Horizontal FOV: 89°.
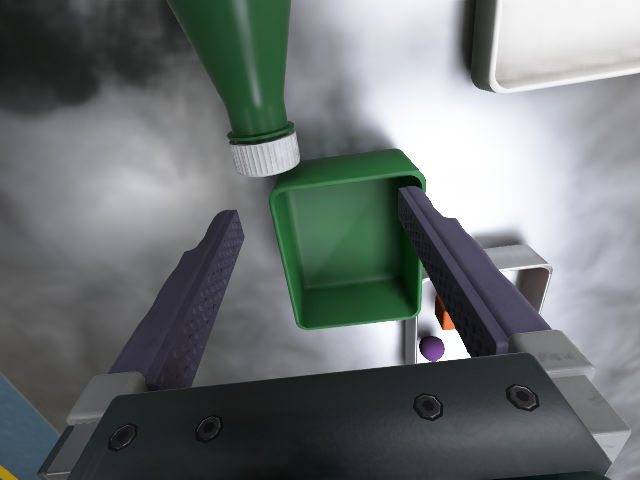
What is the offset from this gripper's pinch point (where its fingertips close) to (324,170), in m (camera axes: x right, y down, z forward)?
(0.003, -0.024, 0.008)

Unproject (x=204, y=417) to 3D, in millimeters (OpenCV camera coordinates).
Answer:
(-20, 31, 57)

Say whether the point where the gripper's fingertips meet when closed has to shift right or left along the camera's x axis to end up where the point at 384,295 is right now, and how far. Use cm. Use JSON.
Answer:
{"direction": "right", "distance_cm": 4.6}

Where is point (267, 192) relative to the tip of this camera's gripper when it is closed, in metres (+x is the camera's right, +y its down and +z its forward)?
(-0.033, -0.017, 0.042)

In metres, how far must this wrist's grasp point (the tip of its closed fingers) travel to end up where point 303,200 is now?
0.045

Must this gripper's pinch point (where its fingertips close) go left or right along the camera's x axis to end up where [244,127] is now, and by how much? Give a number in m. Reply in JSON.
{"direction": "left", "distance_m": 0.034}

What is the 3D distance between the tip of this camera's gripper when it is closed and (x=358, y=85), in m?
0.075

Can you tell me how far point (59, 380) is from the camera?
29.7 cm

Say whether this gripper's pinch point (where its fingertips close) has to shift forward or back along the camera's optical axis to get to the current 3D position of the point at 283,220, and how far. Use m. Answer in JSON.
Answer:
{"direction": "forward", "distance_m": 0.022}

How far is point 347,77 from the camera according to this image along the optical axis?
0.178m

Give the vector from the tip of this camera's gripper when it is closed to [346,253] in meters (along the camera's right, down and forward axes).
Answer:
(0.019, 0.023, 0.064)

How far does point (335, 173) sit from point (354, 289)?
0.328ft

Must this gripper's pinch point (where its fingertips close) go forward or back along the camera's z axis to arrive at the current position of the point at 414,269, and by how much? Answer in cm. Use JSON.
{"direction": "forward", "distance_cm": 3.1}

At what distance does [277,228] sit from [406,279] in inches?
4.04

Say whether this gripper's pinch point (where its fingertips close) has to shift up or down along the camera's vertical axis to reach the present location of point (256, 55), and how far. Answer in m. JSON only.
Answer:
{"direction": "up", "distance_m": 0.061}

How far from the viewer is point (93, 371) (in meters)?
0.292

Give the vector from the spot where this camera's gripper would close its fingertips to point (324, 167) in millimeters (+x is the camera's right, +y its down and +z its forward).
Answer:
(3, -26, 12)

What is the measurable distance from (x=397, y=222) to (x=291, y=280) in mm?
82

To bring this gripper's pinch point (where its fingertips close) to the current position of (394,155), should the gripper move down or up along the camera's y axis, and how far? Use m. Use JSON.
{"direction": "up", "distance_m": 0.033}

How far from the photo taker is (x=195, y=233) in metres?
0.224
